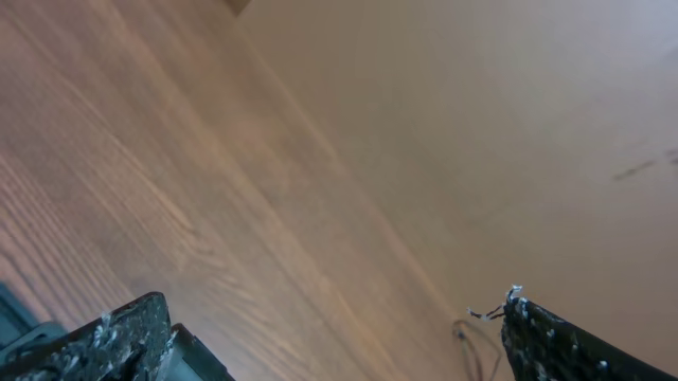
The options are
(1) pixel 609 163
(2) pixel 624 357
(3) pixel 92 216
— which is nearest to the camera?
(2) pixel 624 357

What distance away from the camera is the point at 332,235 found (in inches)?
28.86

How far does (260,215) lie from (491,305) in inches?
29.32

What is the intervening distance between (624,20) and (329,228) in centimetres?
72.2

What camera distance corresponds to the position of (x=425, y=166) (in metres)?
0.906

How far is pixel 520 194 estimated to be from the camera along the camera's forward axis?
2.795 feet

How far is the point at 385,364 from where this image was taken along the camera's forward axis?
64.8 centimetres

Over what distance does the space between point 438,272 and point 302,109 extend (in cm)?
60.3

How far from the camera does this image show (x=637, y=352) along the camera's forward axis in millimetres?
886

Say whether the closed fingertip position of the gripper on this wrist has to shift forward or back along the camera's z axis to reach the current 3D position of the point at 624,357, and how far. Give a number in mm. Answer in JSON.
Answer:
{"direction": "back", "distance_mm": 34}

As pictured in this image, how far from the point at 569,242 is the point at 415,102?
0.520 m

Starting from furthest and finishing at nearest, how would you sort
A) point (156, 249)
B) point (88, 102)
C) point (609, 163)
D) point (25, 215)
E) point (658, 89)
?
point (609, 163), point (658, 89), point (88, 102), point (156, 249), point (25, 215)

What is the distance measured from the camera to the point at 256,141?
70.1cm

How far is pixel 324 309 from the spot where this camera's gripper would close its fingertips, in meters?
0.536

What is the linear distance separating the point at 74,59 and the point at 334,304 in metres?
0.551

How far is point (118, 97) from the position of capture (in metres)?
0.496

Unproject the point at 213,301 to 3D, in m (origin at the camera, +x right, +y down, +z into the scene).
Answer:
(-0.166, 0.144, 0.450)

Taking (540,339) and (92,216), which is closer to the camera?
(540,339)

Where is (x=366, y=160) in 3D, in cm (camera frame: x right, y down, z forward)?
(7.1, -8.5, 95.2)

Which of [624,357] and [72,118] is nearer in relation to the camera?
[624,357]

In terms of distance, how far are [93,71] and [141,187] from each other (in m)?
0.193

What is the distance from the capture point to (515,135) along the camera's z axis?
810 mm

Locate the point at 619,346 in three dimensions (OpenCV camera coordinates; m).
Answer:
(0.734, 0.410, 0.896)

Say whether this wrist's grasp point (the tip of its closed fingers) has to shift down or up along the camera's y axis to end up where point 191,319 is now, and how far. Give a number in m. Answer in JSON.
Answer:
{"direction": "down", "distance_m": 0.122}

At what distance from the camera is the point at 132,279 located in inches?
15.27

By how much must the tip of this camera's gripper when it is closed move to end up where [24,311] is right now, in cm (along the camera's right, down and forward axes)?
(-28.1, 7.4, 21.0)

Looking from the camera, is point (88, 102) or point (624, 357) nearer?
point (624, 357)
